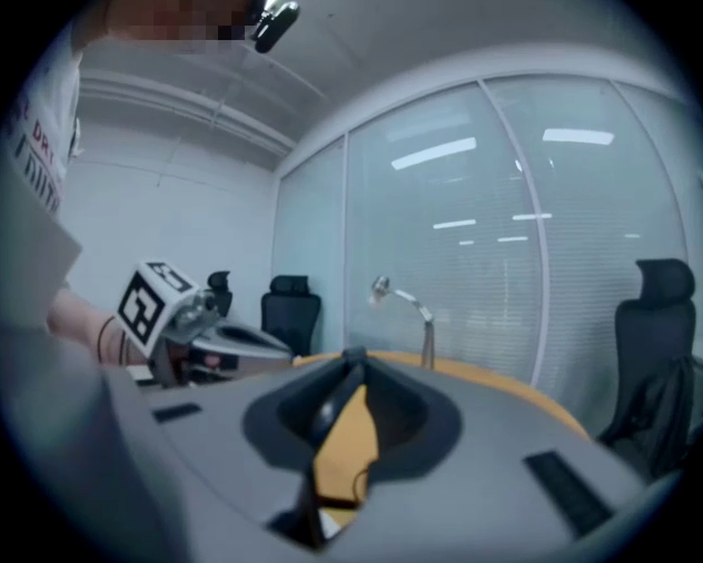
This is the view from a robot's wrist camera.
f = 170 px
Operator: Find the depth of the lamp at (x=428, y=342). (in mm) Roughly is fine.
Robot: about 427 mm
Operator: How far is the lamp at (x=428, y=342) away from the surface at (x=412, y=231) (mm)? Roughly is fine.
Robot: about 618 mm
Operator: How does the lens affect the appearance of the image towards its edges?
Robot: Fisheye distortion with dark corners
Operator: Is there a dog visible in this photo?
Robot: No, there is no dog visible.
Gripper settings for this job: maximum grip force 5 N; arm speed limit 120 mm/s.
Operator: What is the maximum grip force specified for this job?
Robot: 5 N
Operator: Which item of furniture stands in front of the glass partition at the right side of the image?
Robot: A black office chair
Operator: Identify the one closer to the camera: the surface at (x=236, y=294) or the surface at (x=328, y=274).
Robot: the surface at (x=328, y=274)
